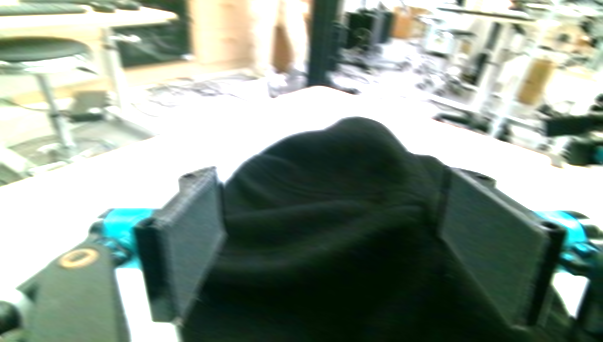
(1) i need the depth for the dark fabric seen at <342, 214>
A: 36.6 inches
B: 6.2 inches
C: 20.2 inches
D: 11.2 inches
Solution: B: 6.2 inches
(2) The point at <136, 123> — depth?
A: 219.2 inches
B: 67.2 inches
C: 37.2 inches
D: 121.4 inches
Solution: B: 67.2 inches
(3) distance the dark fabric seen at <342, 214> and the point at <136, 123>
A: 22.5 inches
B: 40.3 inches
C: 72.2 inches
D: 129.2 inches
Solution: C: 72.2 inches
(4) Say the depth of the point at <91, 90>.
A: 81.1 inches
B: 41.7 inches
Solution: A: 81.1 inches
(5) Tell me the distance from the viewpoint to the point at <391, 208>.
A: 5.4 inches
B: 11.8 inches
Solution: A: 5.4 inches
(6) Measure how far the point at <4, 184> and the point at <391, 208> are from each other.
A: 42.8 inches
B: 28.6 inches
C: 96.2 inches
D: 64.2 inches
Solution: D: 64.2 inches
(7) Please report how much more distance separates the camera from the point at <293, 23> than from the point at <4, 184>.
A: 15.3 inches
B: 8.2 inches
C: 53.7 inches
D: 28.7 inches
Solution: C: 53.7 inches
